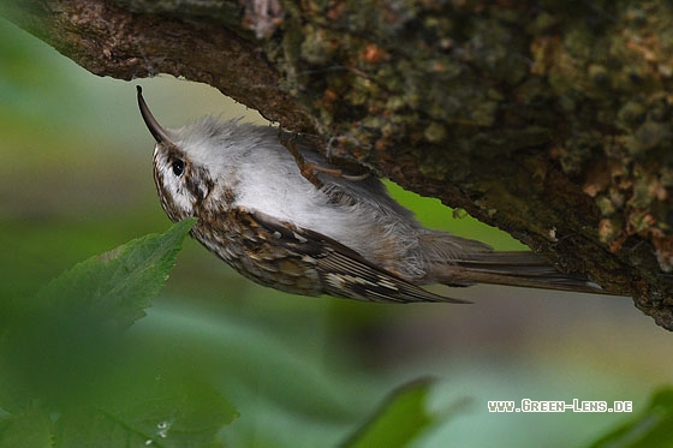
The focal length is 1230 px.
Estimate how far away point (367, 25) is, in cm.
22.7
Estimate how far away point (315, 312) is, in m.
0.368
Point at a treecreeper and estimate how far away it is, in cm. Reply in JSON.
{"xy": [317, 220], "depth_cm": 31.4}
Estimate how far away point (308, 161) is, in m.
0.307
